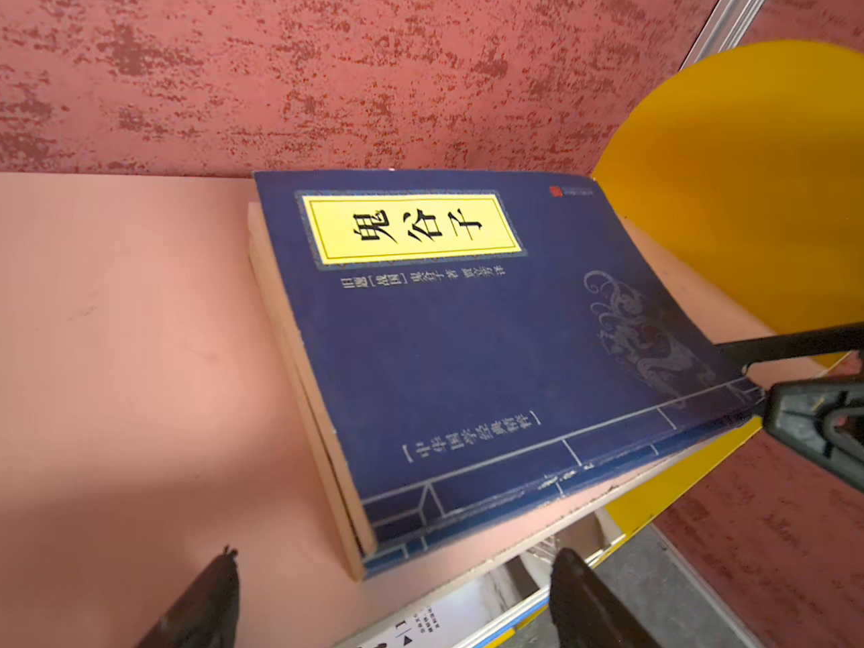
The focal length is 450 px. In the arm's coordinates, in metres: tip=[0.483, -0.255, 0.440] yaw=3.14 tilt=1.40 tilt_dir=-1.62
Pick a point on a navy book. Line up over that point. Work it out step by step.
Navy book: pixel (500, 359)
Going straight down, the gripper lands at: (373, 614)
Offset right in the image ~ 0.035 m
Offset up in the image ~ 0.067 m
Image right, in the arm's axes = (cos(yaw), sin(yaw)) = (cos(3.14), sin(3.14)) = (-1.000, 0.002)
Image up, in the arm's axes = (-sin(yaw), cos(yaw)) = (-0.002, -1.000)
Move = offset right * image right + offset up * image up = 0.035 * (-1.000, 0.002) + 0.067 * (-0.002, -1.000) = (-0.035, -0.067) m
New position = tip + move = (0.483, -0.255) + (-0.035, -0.067) = (0.448, -0.322) m
Length of the move = sqrt((-0.035)**2 + (-0.067)**2) = 0.076 m
Lined up before the move (within 0.02 m)? 0.076 >= 0.02, so no
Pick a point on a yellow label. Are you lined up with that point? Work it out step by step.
Yellow label: pixel (437, 225)
Going straight down, the gripper lands at: (373, 614)
Offset right in the image ~ 0.013 m
Offset up in the image ~ 0.121 m
Image right, in the arm's axes = (cos(yaw), sin(yaw)) = (cos(3.14), sin(3.14)) = (-1.000, 0.002)
Image up, in the arm's axes = (-sin(yaw), cos(yaw)) = (-0.002, -1.000)
Move = offset right * image right + offset up * image up = 0.013 * (-1.000, 0.002) + 0.121 * (-0.002, -1.000) = (-0.013, -0.121) m
New position = tip + move = (0.483, -0.255) + (-0.013, -0.121) = (0.470, -0.376) m
Length of the move = sqrt((-0.013)**2 + (-0.121)**2) = 0.122 m
Lined up (within 0.02 m)? 0.122 >= 0.02, so no
